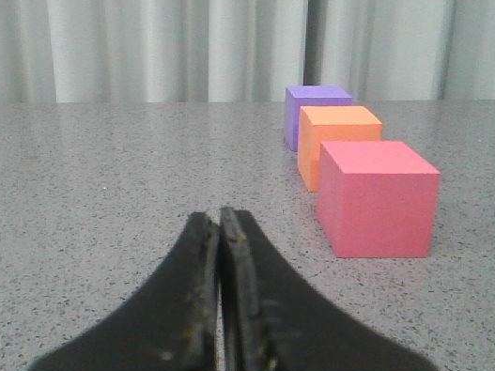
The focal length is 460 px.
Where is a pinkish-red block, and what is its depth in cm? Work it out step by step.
Pixel: (378, 188)
Opposite edges: (317, 199), (436, 199)
Span in the image = 436 - 317 = 119 px
Real span ~ 8.1 cm
Depth = focal length * real span / span in the image = 460 * 8.1 / 119 = 31.3 cm
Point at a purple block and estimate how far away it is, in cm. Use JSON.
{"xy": [299, 96], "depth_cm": 48.2}
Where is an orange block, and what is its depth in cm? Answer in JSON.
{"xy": [320, 122], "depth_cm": 38.2}
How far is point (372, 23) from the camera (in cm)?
72.7
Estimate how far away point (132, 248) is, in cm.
31.0
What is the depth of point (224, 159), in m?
0.470
